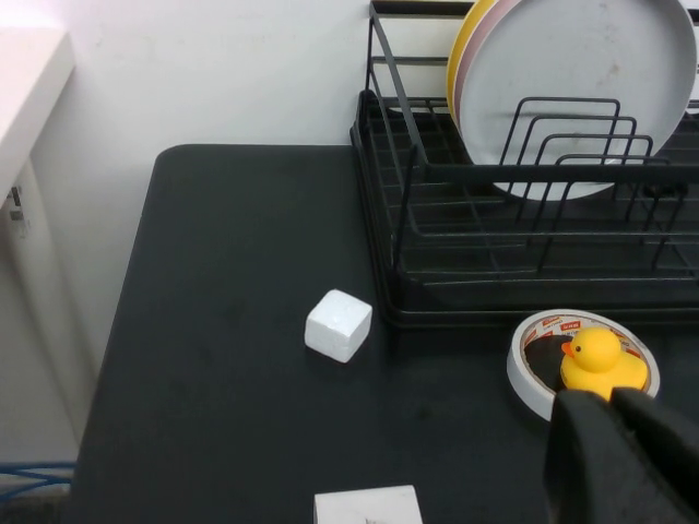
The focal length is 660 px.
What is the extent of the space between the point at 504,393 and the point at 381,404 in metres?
0.084

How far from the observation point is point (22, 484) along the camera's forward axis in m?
1.145

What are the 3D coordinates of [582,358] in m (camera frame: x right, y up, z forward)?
(0.154, -0.057, 0.431)

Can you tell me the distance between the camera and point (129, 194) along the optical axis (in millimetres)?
794

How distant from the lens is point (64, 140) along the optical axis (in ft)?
2.434

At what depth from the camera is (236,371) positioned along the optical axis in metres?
0.453

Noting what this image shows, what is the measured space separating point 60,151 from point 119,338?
0.370m

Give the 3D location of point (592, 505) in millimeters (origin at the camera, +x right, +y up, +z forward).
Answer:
(29, -28, 78)

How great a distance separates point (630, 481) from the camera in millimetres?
80

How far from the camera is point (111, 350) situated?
1.519ft

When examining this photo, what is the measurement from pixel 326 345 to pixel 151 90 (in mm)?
403

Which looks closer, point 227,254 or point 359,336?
point 359,336

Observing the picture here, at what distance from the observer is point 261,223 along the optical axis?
0.593 m

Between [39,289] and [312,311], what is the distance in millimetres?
467

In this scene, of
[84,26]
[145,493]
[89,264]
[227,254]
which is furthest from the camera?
[89,264]

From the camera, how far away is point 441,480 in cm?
39.4

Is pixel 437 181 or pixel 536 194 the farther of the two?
pixel 536 194
